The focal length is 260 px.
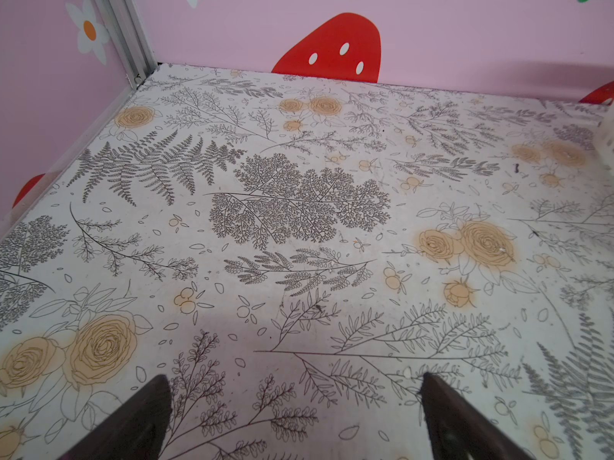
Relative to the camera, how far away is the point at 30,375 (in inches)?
5.48

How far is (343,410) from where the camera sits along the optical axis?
140 mm

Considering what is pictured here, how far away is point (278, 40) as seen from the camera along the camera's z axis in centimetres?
36.8

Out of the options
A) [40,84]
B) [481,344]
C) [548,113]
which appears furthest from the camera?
[548,113]

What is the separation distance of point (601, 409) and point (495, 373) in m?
0.056

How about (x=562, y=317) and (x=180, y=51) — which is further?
(x=180, y=51)

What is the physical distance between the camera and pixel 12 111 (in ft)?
0.799

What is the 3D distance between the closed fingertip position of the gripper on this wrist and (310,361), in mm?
65

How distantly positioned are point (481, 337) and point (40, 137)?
17.26 inches

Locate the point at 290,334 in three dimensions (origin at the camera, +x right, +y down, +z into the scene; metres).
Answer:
(-0.011, 0.063, 0.162)

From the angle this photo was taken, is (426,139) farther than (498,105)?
No

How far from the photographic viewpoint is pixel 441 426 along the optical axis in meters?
0.080

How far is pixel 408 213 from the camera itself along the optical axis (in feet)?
0.743

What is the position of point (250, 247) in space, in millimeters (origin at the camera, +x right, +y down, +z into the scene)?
(-44, 14, 198)

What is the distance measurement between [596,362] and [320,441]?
178mm

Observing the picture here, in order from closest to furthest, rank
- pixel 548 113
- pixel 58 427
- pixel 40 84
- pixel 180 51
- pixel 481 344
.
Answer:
pixel 58 427 → pixel 481 344 → pixel 40 84 → pixel 548 113 → pixel 180 51

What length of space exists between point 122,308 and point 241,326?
80 millimetres

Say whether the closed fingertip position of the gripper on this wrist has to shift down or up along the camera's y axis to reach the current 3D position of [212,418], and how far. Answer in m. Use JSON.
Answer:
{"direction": "down", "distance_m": 0.041}

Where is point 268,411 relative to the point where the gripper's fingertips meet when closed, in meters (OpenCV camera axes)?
(-0.017, 0.039, 0.045)

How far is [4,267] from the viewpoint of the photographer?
0.177m

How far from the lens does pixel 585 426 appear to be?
5.64 inches

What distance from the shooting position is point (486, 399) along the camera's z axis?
0.147 m

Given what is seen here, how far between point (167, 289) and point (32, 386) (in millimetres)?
83

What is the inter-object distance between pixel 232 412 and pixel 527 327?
0.638 ft

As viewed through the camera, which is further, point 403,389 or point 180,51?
point 180,51

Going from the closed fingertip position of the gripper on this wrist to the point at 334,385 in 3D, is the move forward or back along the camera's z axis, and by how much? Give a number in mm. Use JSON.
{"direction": "forward", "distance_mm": 55}

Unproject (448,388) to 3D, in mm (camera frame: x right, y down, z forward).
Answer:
(45, 48, 82)
